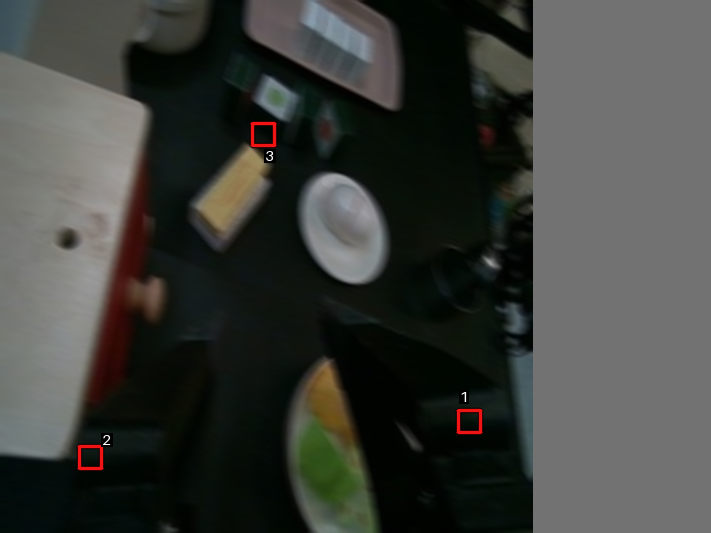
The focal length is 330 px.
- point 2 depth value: 6.8 cm
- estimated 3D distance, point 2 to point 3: 39.5 cm
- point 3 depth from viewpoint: 42.7 cm
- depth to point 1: 7.2 cm
